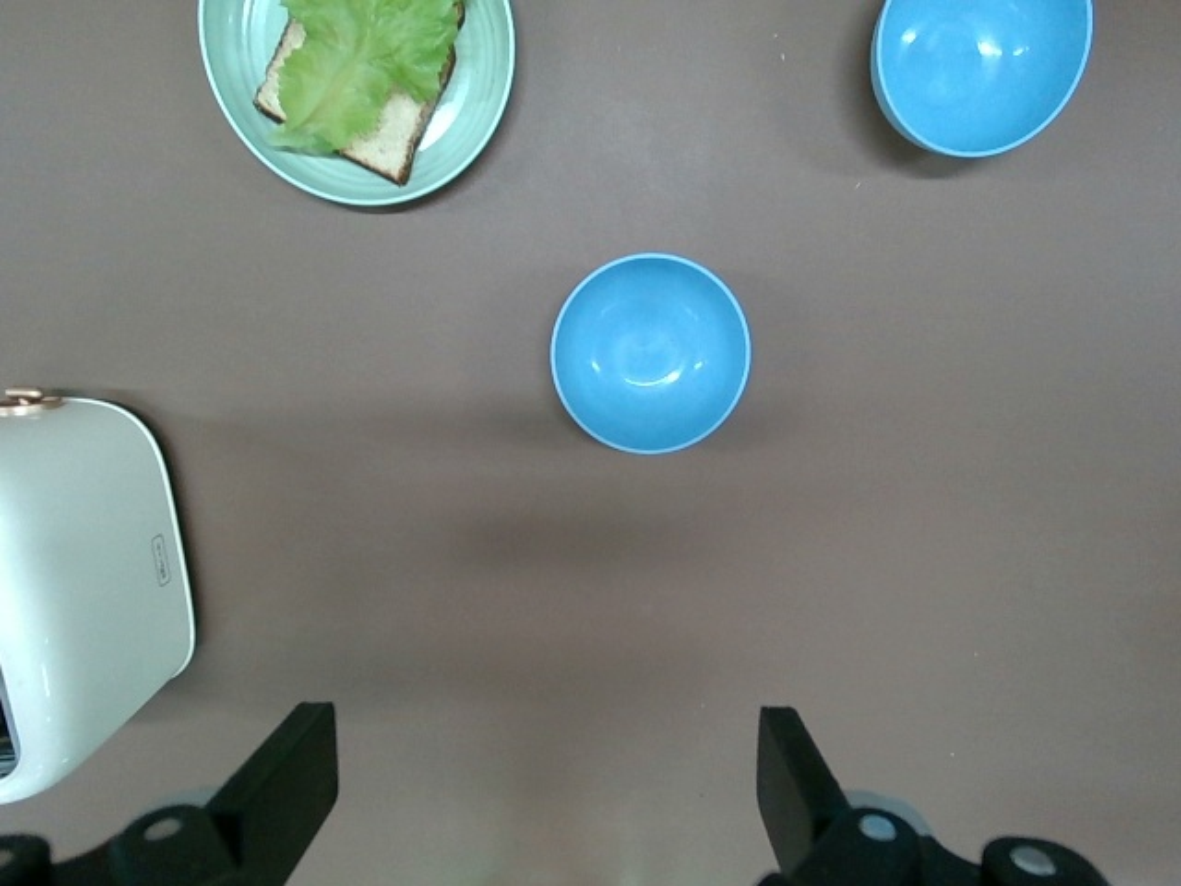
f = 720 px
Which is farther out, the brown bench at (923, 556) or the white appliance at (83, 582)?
the brown bench

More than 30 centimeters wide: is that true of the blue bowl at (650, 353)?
no

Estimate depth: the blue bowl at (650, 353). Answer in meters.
0.514 meters

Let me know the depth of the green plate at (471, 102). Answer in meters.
0.479 meters

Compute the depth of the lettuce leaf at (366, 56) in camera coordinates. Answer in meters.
0.447 meters

